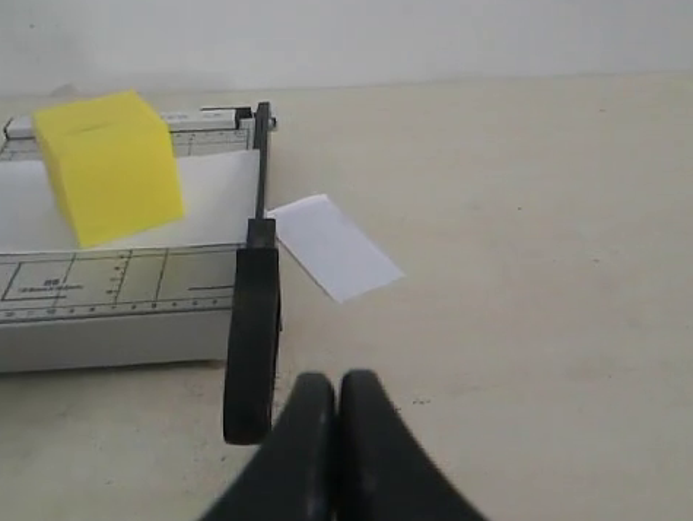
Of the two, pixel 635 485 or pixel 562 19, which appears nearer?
pixel 635 485

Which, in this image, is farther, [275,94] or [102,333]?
[275,94]

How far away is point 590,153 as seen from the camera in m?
0.555

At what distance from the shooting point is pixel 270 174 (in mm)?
541

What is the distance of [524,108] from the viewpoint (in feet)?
2.037

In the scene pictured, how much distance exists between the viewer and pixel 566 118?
0.604 metres

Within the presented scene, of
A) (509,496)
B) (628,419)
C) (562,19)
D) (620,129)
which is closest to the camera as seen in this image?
(509,496)

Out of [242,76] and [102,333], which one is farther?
[242,76]

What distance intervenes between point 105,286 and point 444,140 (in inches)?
12.11

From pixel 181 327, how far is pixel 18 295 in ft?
0.290

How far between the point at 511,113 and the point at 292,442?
562 millimetres

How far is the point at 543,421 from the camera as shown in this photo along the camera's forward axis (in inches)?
13.72

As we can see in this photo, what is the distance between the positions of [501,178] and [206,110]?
8.71 inches

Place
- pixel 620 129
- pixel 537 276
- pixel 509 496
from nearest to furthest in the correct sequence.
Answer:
1. pixel 509 496
2. pixel 537 276
3. pixel 620 129

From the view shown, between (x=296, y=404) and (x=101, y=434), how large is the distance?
274 millimetres

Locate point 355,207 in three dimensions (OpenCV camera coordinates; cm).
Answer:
(0.6, -3.7, 50.0)

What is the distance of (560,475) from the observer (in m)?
0.325

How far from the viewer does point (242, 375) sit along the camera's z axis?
280 mm

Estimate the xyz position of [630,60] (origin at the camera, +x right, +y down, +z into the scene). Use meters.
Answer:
(0.261, -0.184, 0.660)

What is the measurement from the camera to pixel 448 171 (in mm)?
537

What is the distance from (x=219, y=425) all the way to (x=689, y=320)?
260 millimetres

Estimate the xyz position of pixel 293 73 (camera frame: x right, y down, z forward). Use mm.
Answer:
(-48, -172, 655)

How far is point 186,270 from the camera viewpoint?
0.385m
